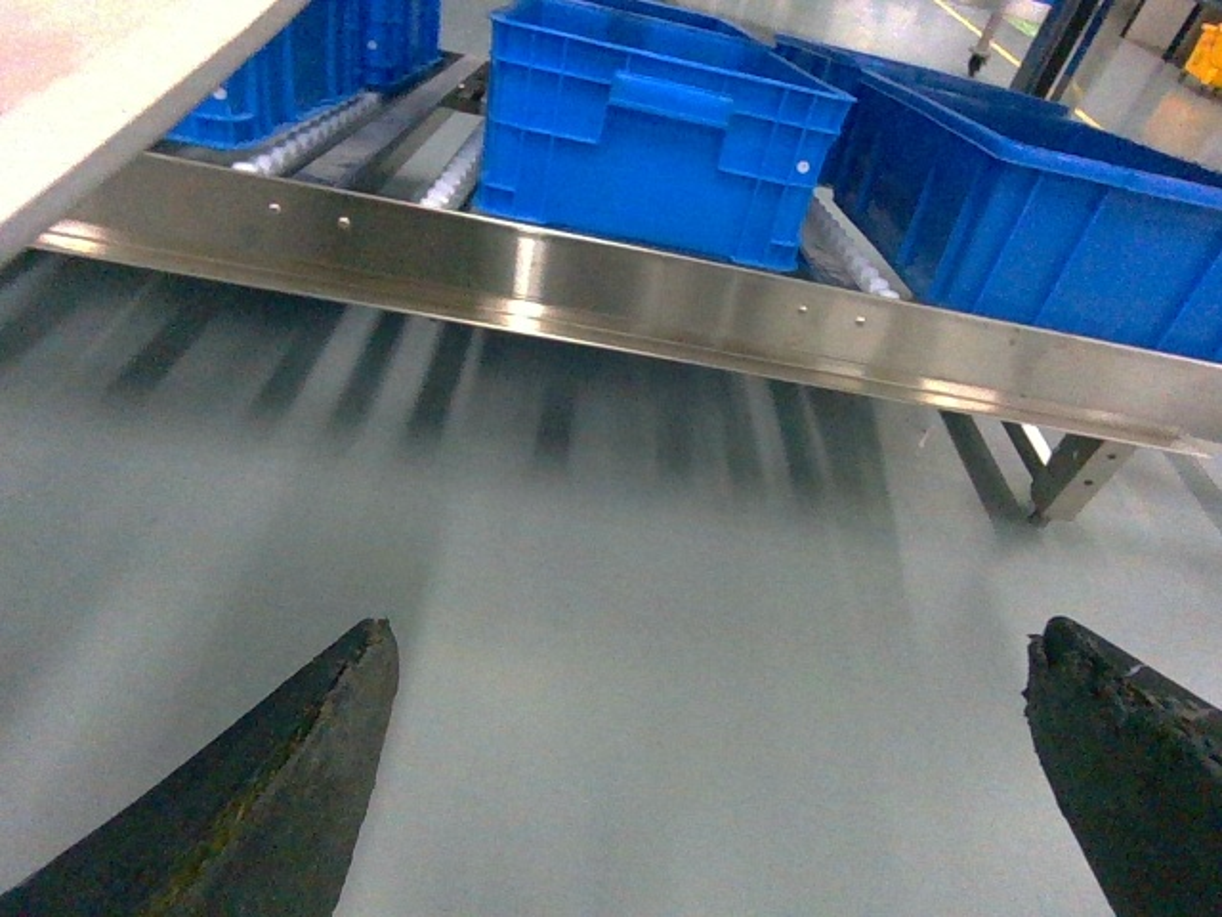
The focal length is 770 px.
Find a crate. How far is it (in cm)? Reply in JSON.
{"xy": [642, 128], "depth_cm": 67.4}
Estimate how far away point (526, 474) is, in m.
0.987
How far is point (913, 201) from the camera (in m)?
0.842
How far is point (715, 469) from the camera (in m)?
1.066
